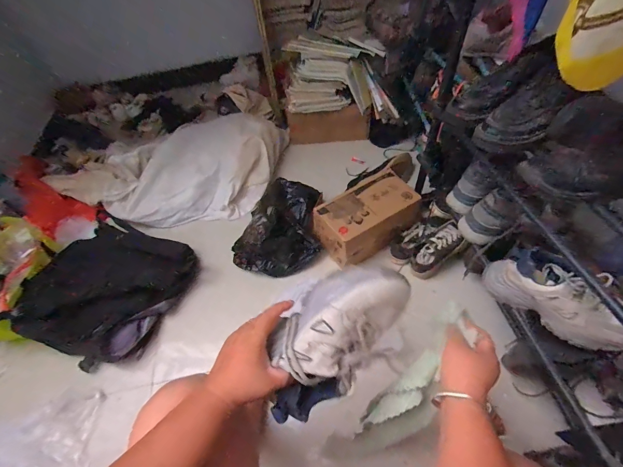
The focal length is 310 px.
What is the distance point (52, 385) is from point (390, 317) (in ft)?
3.259

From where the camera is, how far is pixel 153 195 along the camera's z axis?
123.1 cm

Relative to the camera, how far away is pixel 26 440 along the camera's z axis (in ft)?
2.622

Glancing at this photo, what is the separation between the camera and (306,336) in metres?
0.399

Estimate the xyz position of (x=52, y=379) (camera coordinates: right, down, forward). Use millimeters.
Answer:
(-730, 411, 882)

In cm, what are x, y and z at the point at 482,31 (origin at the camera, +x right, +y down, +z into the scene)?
(45.9, -54.1, 83.9)

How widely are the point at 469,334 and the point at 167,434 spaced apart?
1.323ft

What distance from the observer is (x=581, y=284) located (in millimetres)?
553

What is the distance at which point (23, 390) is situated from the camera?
0.877 metres

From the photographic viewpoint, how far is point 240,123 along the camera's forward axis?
4.745 feet

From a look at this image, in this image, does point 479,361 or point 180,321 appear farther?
point 180,321

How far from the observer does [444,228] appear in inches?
38.26

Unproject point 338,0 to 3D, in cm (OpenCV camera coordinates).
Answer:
(10.8, -94.6, 127.0)

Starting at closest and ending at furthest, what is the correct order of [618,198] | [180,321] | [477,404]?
[477,404] < [618,198] < [180,321]

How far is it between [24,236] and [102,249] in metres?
0.245

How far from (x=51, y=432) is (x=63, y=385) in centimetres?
11.2

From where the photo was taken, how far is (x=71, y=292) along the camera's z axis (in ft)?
3.266

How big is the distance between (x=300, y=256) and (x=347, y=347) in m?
0.673

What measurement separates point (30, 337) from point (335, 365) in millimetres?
1073

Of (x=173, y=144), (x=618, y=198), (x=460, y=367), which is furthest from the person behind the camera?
(x=173, y=144)

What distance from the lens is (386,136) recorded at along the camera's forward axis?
137.7 cm

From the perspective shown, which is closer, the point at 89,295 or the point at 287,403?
the point at 287,403
